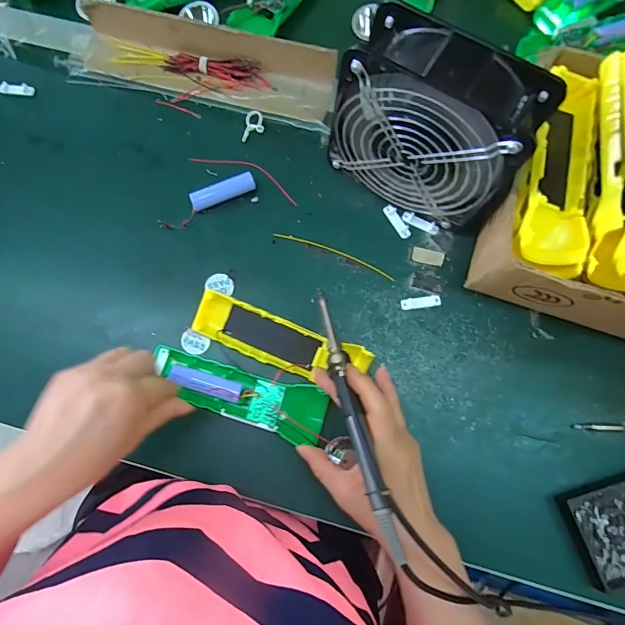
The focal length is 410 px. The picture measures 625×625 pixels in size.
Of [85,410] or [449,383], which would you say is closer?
[85,410]

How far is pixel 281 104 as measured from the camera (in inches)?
17.63

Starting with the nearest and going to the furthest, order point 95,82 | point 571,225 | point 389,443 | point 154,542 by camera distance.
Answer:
point 154,542
point 389,443
point 571,225
point 95,82

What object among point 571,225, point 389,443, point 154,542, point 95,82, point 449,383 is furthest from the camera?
point 95,82

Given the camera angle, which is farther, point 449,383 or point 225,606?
point 449,383

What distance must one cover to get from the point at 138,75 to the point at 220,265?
0.246m

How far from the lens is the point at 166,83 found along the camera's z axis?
0.448 metres

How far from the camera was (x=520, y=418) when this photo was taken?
39.1cm

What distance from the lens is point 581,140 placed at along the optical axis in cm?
36.8

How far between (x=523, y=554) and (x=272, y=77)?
0.525 m

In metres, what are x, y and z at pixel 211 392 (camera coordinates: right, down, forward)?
(-0.087, 0.068, 0.345)

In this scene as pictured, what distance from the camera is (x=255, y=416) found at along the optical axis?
0.353 m

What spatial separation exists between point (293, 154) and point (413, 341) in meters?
0.230

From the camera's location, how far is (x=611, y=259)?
323 mm

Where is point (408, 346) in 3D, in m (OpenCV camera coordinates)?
(0.089, 0.032, 0.401)

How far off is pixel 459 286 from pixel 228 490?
0.924 feet

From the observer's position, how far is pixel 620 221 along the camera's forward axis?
1.061 ft

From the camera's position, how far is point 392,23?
12.50 inches

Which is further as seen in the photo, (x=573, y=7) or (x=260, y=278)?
(x=573, y=7)

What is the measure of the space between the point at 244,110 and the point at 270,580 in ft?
1.421

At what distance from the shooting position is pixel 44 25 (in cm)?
47.3

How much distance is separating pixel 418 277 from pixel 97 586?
349 mm

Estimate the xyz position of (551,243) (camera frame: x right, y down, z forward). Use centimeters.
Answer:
(18.8, -5.5, 34.6)
